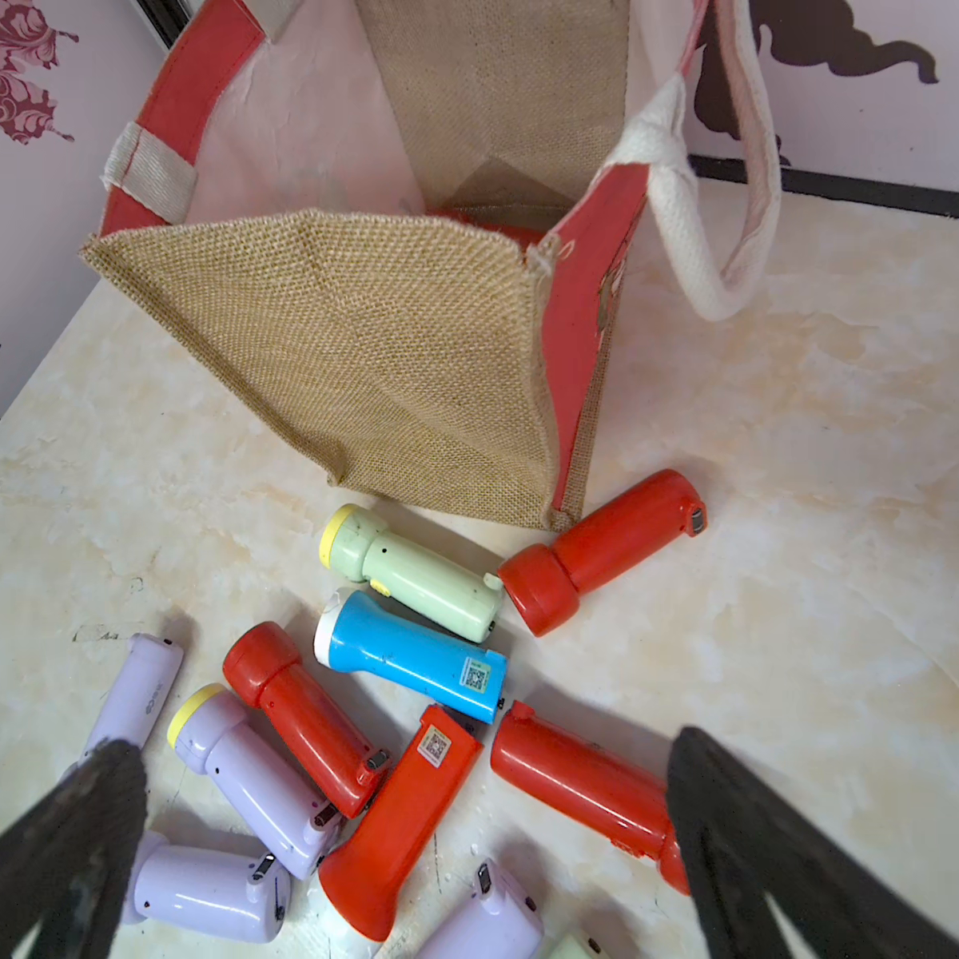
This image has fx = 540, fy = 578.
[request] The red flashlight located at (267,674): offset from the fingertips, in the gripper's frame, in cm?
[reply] Left by 9.0 centimetres; down by 17.9 centimetres; forward by 18.8 centimetres.
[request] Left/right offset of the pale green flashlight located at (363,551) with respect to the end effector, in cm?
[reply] Left by 3.0 centimetres.
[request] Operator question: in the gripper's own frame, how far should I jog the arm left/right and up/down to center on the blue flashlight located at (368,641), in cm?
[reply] Left by 2.4 centimetres; down by 15.1 centimetres.
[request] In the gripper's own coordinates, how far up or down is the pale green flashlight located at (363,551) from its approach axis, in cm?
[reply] Down by 11.7 centimetres.
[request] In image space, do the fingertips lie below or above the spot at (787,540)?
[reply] Below.
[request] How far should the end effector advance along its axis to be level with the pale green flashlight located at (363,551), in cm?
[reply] 22.6 centimetres.
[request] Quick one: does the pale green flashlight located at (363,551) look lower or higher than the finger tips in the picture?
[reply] Higher.
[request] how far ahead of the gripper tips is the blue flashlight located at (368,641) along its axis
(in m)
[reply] 0.186 metres.
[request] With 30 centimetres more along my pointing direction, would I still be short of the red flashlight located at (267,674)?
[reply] No.
